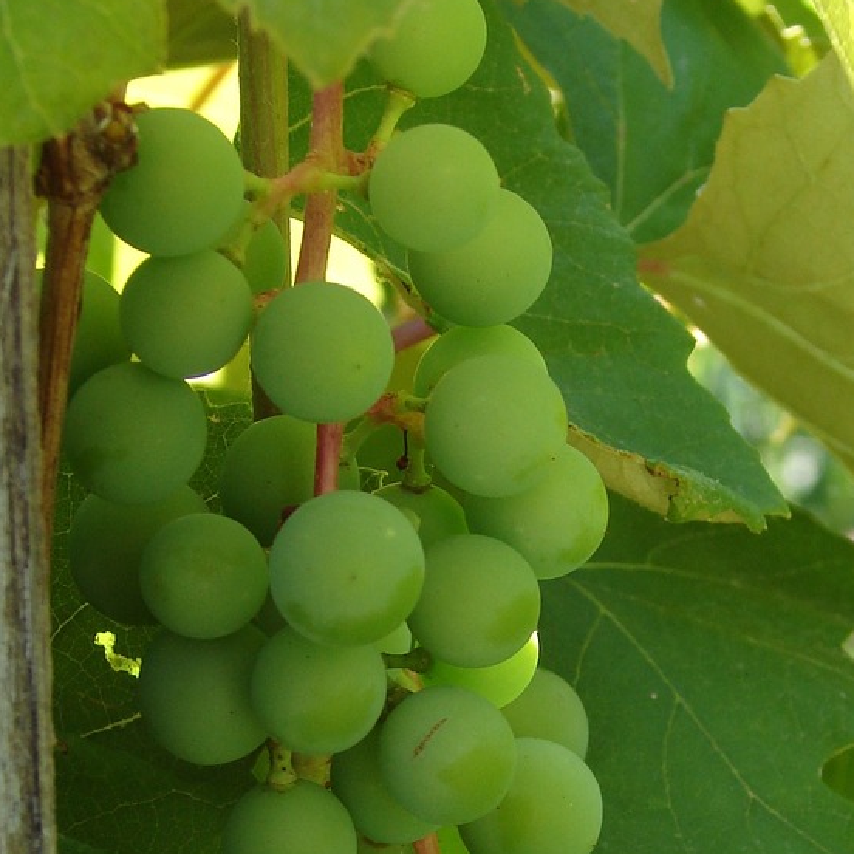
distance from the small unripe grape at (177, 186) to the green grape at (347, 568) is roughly 4 cm
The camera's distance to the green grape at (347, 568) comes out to 24 cm.
